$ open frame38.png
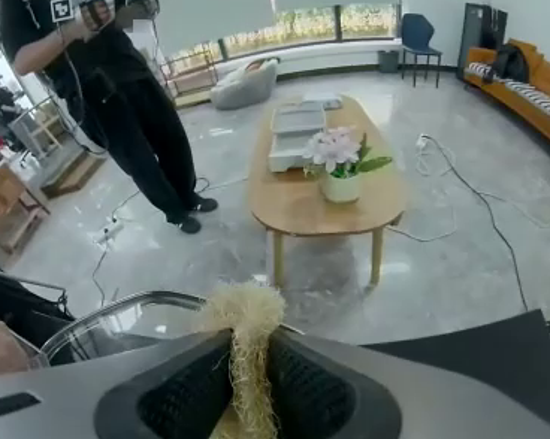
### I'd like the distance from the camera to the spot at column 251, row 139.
188.8 cm

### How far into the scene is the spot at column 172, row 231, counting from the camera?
130.4 cm

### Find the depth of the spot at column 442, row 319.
75.8 cm

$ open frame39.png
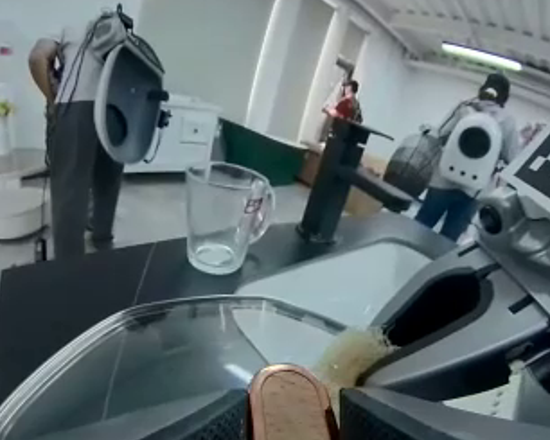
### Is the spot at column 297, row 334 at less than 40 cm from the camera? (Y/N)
Y

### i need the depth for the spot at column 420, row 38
393.6 cm

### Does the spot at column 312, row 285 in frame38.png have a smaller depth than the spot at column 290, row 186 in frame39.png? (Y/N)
Y

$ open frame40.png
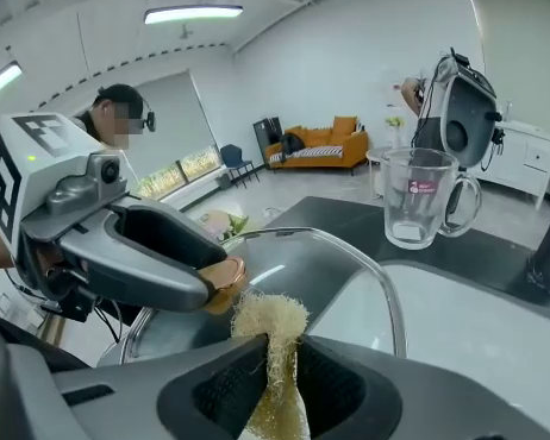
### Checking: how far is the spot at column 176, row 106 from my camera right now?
309.7 cm

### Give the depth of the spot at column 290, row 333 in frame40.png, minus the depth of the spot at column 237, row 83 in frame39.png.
-307.5 cm

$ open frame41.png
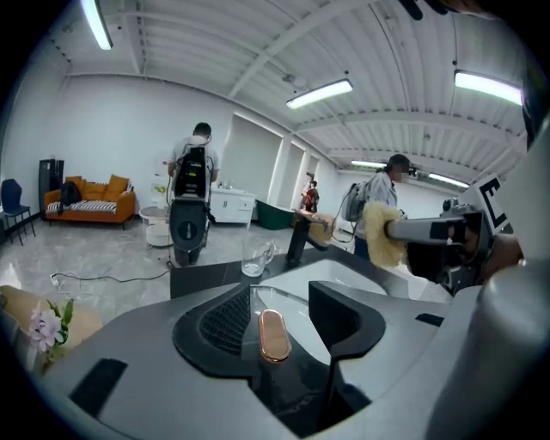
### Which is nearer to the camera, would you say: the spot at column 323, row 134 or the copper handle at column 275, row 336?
the copper handle at column 275, row 336

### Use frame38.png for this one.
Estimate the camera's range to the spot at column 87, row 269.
118.6 cm

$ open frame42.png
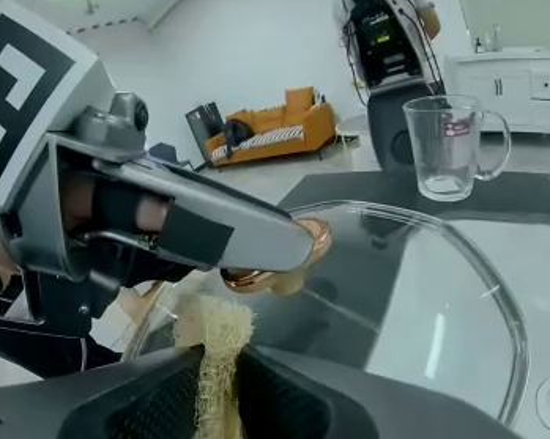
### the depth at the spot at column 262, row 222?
10.6 cm

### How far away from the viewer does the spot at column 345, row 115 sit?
280.2 cm

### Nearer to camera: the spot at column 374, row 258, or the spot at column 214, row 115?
the spot at column 374, row 258

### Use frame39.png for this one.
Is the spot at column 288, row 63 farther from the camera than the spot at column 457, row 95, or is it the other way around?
the spot at column 457, row 95

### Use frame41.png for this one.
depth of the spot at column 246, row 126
263.5 cm

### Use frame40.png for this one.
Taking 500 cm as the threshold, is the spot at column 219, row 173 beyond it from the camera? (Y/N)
N

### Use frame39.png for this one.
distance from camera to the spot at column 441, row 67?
407.4 cm

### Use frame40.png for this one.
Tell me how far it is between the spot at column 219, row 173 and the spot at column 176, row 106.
159.8 cm

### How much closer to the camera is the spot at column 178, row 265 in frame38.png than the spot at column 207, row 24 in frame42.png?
160.1 cm

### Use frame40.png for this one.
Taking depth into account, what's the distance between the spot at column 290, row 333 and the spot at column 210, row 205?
332.0 cm

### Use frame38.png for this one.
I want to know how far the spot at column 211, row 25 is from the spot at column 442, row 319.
377.2 cm

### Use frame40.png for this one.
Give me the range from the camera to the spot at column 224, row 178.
369.6 cm

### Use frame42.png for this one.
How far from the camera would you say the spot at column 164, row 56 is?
331.0 cm

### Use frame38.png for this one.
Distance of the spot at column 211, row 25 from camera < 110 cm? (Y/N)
N

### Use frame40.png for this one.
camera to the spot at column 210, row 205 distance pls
317.5 cm

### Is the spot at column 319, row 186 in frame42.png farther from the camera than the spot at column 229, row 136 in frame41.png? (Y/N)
N

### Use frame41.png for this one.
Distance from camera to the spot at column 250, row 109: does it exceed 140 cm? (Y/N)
Y

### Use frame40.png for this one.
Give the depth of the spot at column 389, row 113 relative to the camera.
189.1 cm

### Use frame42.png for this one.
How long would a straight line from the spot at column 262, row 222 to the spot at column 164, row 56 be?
460.6 cm

